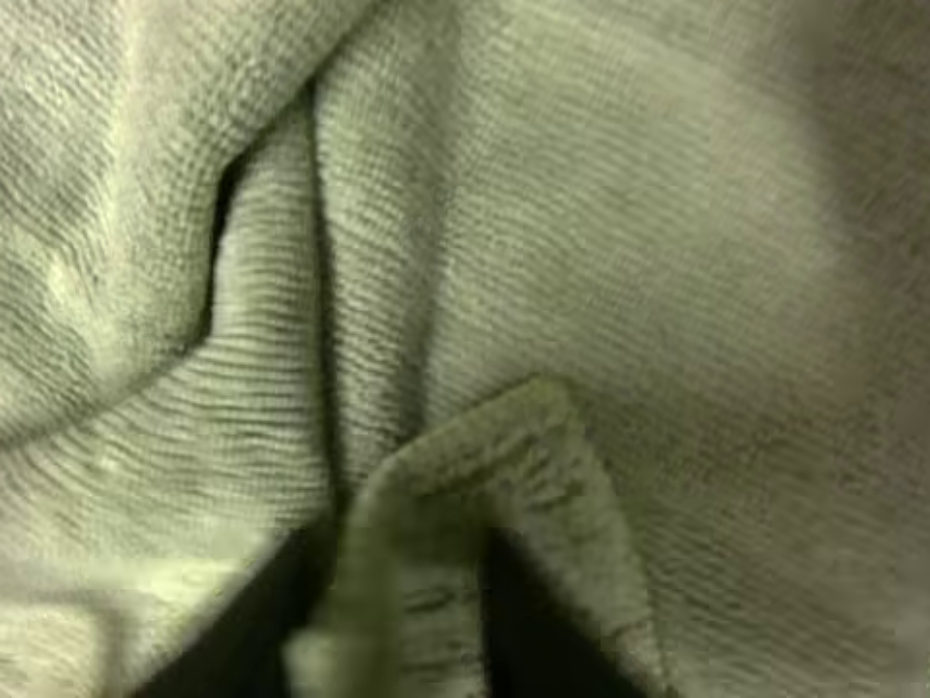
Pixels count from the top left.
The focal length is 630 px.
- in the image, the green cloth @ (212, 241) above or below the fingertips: above
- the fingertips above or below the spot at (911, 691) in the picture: above
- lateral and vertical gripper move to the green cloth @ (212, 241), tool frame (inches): left by 1.2 and up by 1.7
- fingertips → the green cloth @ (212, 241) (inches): 2.5
